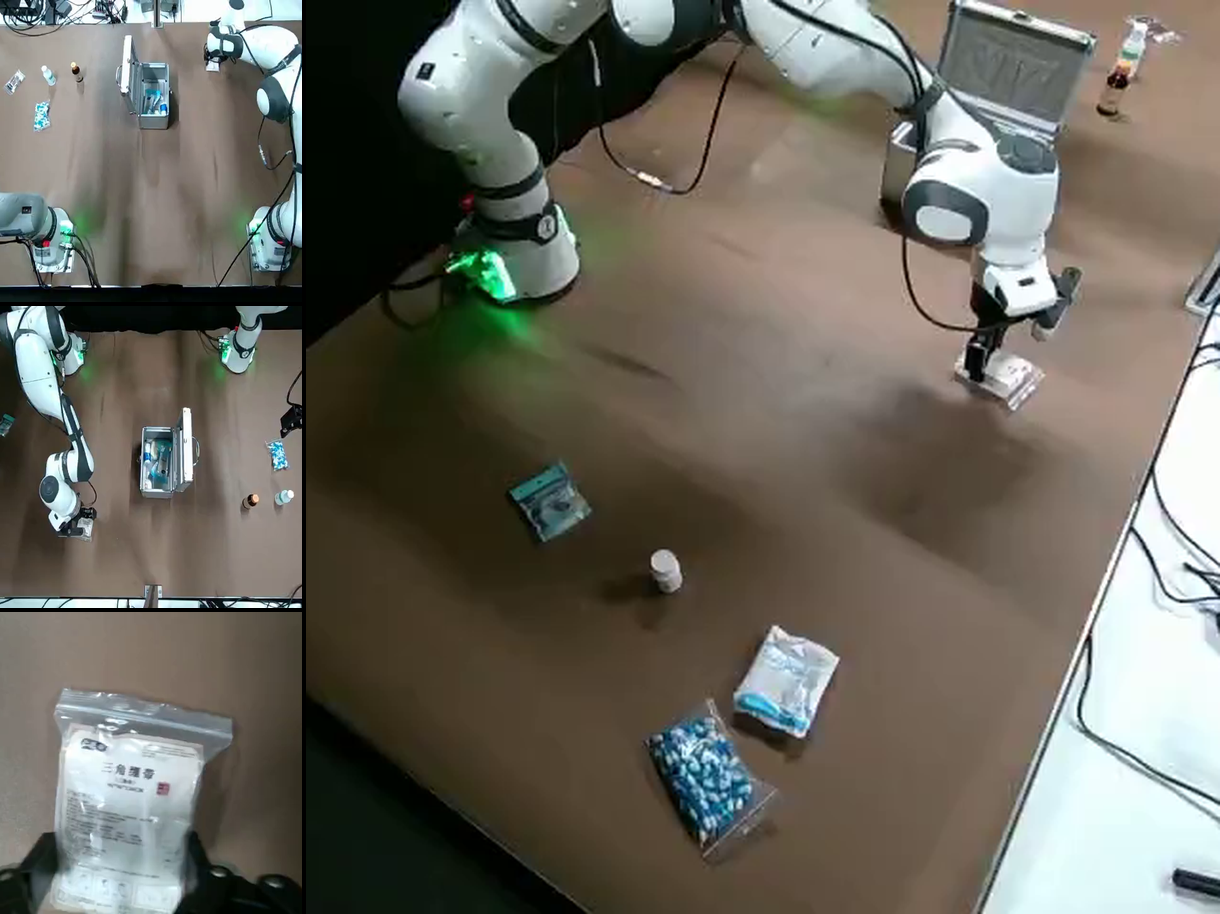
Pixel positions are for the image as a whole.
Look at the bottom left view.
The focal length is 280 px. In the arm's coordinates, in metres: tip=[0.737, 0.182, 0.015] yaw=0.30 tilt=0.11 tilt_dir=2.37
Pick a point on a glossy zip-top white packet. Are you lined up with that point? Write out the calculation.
Glossy zip-top white packet: pixel (130, 813)
Where the gripper would land: (121, 839)
Error right in the image ≈ 0.007 m
Error up in the image ≈ 0.021 m
Image right, in the arm's axes = (cos(yaw), sin(yaw)) = (cos(0.30), sin(0.30)) = (0.955, 0.296)
Image up, in the arm's axes = (-sin(yaw), cos(yaw)) = (-0.296, 0.955)
Move = error right * image right + error up * image up = 0.007 * (0.955, 0.296) + 0.021 * (-0.296, 0.955) = (0.000, 0.022) m
Goal = tip + move = (0.737, 0.182) + (0.000, 0.022) = (0.737, 0.204) m
Distance to move = sqrt(0.000^2 + 0.022^2) = 0.022 m
Lined up (within 0.02 m)? 0.022 >= 0.02, so no
